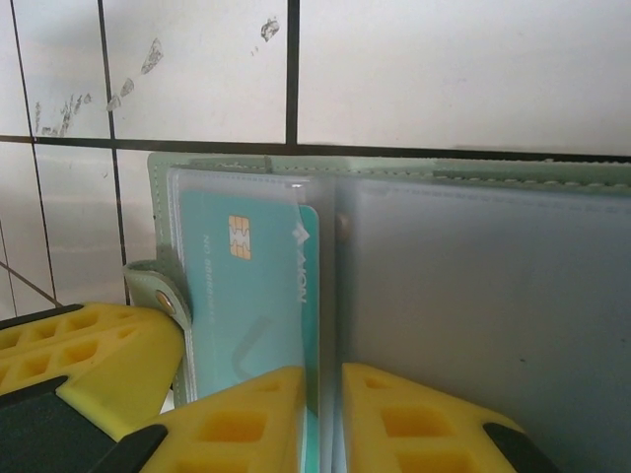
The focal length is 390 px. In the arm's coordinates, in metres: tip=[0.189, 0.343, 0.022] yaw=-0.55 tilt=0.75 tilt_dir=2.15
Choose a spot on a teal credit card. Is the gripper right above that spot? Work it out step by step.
Teal credit card: pixel (251, 296)
Going straight down, the gripper lands at: (323, 384)
Offset right in the image ≈ -0.022 m
Offset up in the image ≈ 0.018 m
Image right, in the arm's axes = (cos(yaw), sin(yaw)) = (cos(-0.55), sin(-0.55)) = (0.853, -0.523)
Image up, in the arm's axes = (-sin(yaw), cos(yaw)) = (0.523, 0.853)
Move = offset right × image right + offset up × image up = -0.022 × (0.853, -0.523) + 0.018 × (0.523, 0.853) = (-0.009, 0.027) m
Target = tip + move = (0.189, 0.343) + (-0.009, 0.027) = (0.180, 0.370) m
Length of the move = √((-0.009)² + 0.027²) = 0.028 m
Lined up (within 0.02 m)? 0.028 ≥ 0.02, so no
